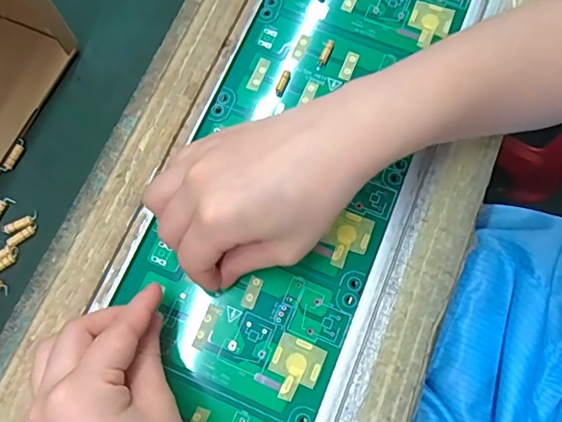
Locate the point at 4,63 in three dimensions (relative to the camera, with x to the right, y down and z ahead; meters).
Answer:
(-0.189, -0.101, 0.324)

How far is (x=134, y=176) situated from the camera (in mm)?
303

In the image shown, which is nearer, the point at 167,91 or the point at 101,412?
the point at 101,412

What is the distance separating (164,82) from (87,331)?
0.559 feet

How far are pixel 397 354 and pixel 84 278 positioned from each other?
188 mm

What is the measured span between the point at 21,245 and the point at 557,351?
430 mm

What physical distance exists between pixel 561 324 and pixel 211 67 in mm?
362

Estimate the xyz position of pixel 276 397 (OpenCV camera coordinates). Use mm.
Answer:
(-3, 108, 276)

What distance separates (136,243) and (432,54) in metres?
0.20

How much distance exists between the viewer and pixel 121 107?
1.041 ft

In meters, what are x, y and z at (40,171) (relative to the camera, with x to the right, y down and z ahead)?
(-0.155, -0.026, 0.305)

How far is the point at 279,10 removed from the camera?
0.35 metres

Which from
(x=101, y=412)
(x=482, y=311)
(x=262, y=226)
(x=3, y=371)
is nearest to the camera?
(x=101, y=412)

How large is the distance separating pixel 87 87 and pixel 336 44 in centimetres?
17.6

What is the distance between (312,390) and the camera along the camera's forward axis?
0.913ft

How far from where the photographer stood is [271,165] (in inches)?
9.26

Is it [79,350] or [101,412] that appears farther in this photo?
[79,350]

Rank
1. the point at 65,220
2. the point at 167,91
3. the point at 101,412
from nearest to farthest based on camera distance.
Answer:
the point at 101,412
the point at 65,220
the point at 167,91

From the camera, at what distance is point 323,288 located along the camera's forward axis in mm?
295

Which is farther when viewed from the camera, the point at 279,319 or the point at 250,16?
the point at 250,16

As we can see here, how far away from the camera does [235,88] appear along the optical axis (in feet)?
1.10

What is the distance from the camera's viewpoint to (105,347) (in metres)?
0.22

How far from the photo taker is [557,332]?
428 mm
